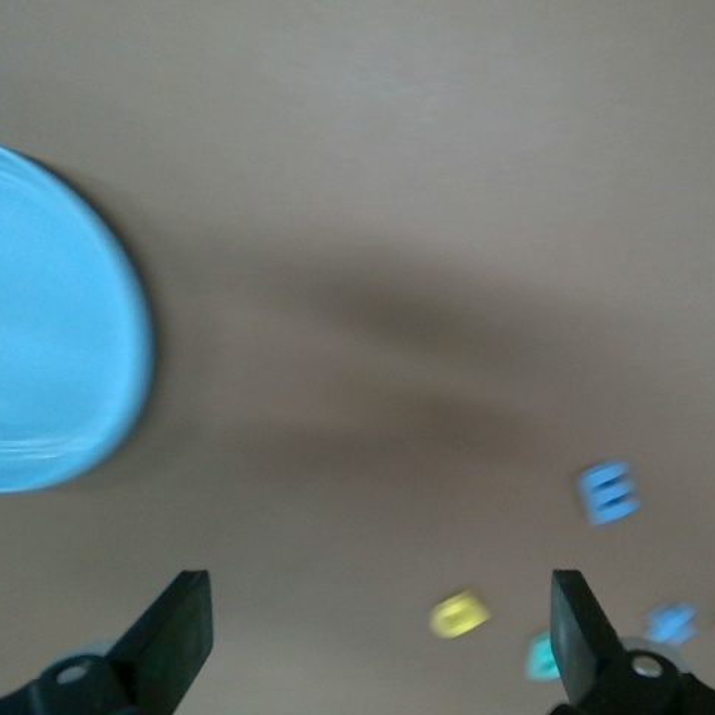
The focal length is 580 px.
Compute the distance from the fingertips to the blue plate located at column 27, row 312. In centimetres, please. 27.9
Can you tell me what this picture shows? Two black gripper fingers reach in from the bottom over a greyish-brown surface, with part of a round blue plate-like object at the left and a few small yellow, blue and teal pieces at the lower right.
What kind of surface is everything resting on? Everything rests on a plain, smooth-looking greyish-brown surface.
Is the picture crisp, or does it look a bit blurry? It looks somewhat soft and blurry, including around the small coloured pieces.
